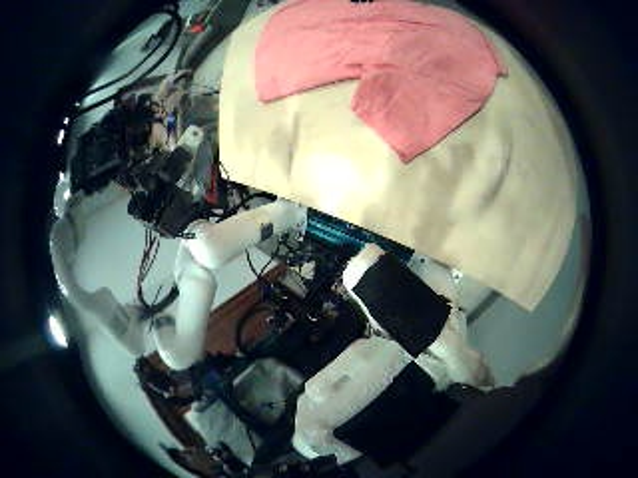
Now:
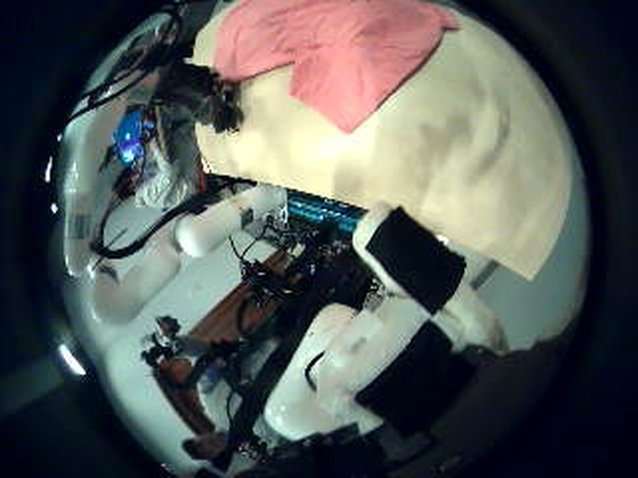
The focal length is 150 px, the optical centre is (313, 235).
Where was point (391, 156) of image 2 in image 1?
[424, 192]
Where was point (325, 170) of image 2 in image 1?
[356, 197]
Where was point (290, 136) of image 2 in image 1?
[323, 158]
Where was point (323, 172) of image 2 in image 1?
[354, 199]
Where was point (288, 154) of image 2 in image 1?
[318, 175]
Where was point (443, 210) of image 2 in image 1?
[464, 246]
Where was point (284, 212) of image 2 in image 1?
[300, 230]
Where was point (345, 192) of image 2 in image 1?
[373, 220]
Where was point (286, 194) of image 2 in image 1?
[306, 213]
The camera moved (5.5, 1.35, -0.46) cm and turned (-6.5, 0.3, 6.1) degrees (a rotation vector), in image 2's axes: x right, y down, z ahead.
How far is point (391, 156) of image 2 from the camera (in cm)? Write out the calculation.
Same point in image 1: (424, 192)
Lens distortion: too large to triangulate
Depth by eye ~ 22.4 cm
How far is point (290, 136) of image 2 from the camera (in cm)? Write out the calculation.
Same point in image 1: (323, 158)
Lens distortion: too large to triangulate
Depth by eye ~ 30.3 cm
